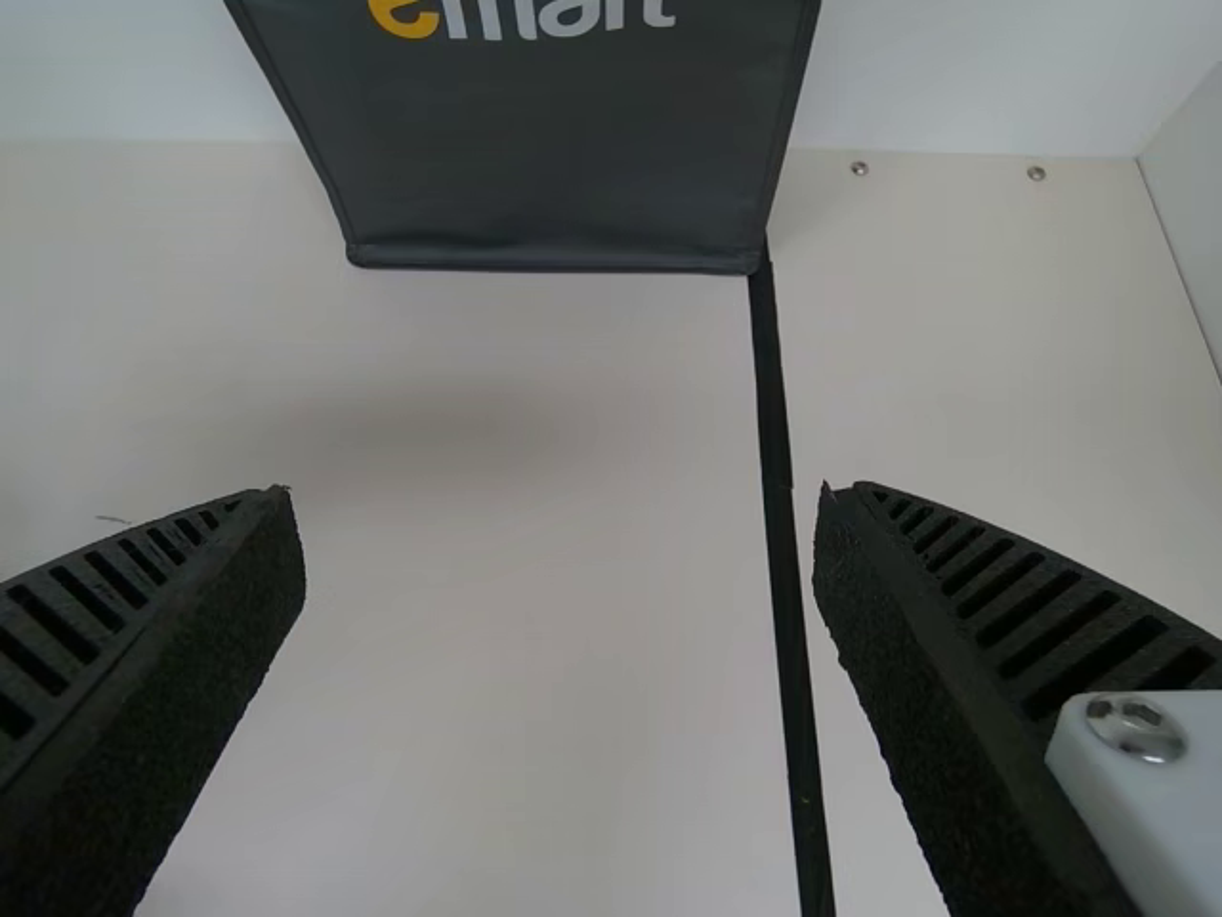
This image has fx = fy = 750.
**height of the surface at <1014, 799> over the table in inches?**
14.3

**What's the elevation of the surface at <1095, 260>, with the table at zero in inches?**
0.0

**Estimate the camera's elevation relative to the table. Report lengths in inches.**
16.9

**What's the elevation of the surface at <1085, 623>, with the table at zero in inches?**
13.8

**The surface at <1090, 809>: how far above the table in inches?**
14.4

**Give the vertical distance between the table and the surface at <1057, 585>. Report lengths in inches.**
13.7

